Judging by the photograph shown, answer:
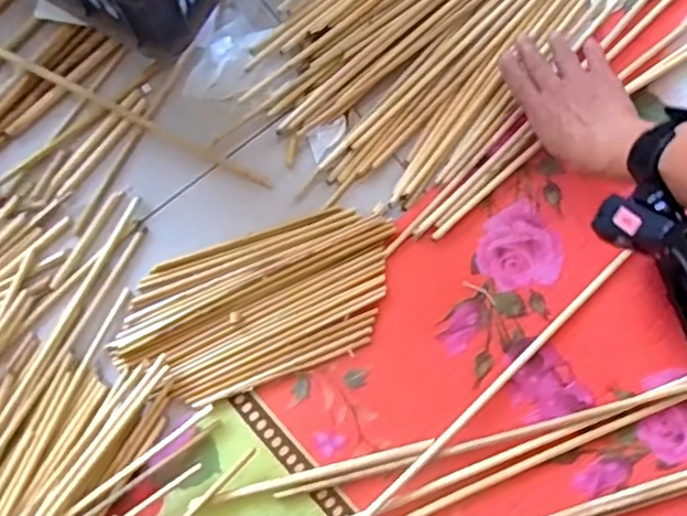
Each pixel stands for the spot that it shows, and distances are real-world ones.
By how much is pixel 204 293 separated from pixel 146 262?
6.8 cm

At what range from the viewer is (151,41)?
0.654 metres

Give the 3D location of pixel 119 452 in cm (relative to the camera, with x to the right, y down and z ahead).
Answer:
(-20.9, 18.1, 63.0)

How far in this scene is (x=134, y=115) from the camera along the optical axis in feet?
2.203

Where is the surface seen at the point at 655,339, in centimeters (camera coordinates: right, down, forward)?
(30.2, 7.8, 65.2)

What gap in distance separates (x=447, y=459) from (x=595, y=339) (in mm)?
183

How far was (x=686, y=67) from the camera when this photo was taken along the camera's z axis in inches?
28.01

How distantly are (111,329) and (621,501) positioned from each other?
50.2 centimetres

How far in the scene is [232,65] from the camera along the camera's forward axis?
679 mm

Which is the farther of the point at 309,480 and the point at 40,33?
the point at 40,33

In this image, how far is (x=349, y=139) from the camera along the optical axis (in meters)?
0.678

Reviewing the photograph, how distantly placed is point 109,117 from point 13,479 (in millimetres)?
355

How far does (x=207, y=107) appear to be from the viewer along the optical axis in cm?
68.1

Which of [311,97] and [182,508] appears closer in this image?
[182,508]

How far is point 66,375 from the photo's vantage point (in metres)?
0.637

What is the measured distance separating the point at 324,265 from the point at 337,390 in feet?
0.391

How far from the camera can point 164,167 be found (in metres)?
0.671

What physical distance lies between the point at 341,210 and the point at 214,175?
0.432 ft

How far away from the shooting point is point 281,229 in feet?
2.184

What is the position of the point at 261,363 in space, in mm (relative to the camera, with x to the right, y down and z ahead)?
(-78, 99, 638)
